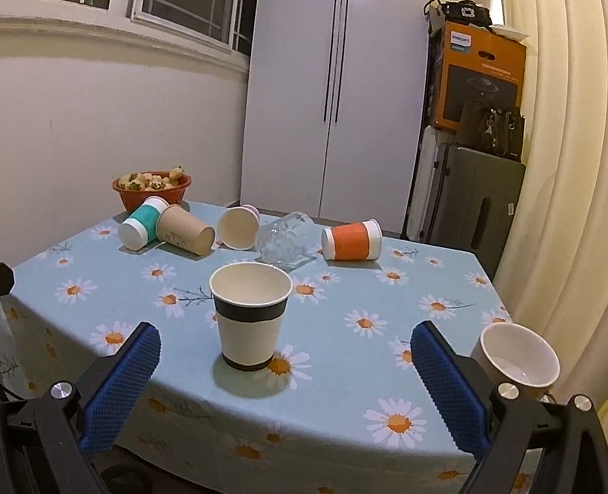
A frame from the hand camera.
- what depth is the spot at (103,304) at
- 0.339 metres
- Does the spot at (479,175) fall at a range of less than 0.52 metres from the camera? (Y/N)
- N
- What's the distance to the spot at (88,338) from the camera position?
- 0.280 metres
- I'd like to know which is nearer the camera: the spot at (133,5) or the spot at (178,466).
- The spot at (178,466)
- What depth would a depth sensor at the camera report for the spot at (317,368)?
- 0.307 metres
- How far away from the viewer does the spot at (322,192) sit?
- 1.811 metres
